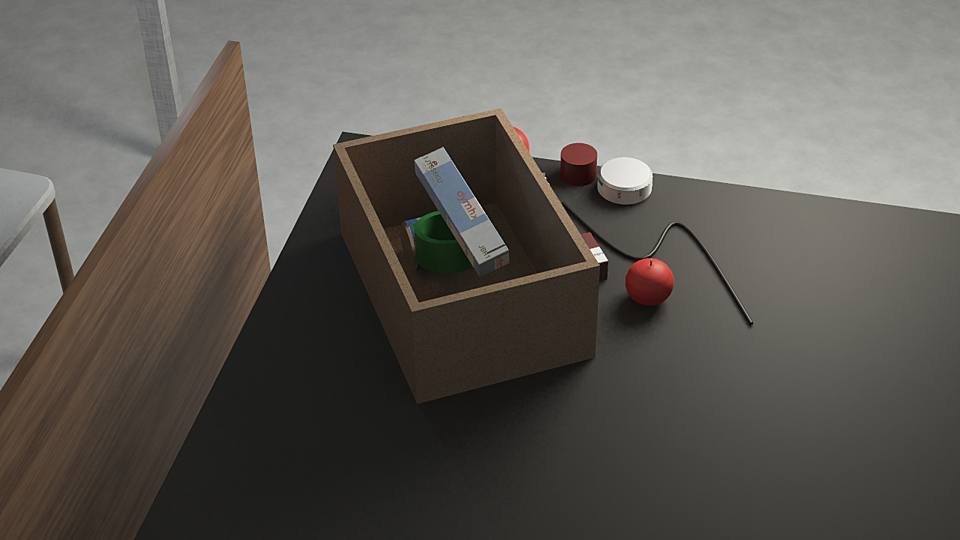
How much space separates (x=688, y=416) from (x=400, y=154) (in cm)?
58.2

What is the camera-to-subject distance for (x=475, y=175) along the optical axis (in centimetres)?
235.6

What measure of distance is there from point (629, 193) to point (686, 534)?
645mm

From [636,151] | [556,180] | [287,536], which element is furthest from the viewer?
[636,151]

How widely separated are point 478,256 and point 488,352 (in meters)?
0.13

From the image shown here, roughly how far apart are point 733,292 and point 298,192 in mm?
1523

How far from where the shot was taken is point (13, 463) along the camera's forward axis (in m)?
1.94

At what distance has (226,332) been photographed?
8.650 feet

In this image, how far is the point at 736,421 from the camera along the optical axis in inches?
80.96

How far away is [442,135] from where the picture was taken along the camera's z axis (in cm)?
228.6

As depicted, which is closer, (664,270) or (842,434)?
(842,434)

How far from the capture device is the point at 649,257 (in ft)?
7.55

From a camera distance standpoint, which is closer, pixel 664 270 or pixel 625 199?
pixel 664 270

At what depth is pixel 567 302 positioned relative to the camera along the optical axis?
2062 millimetres

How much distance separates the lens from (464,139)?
230.5cm

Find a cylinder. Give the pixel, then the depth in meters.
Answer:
(578, 164), 2.411 meters

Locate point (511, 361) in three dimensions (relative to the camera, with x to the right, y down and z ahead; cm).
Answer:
(4.3, 12.4, 209.8)

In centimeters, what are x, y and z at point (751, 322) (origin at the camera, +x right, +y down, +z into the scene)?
(38.5, 7.5, 219.8)
